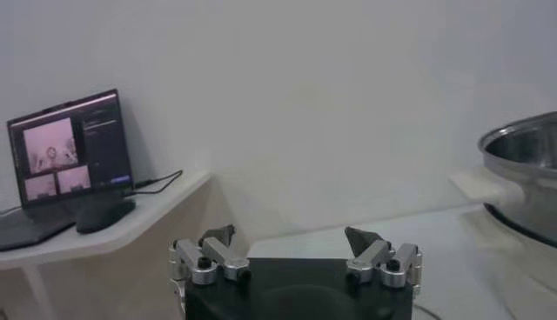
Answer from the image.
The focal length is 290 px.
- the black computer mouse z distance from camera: 18 inches.
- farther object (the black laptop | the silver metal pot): The black laptop.
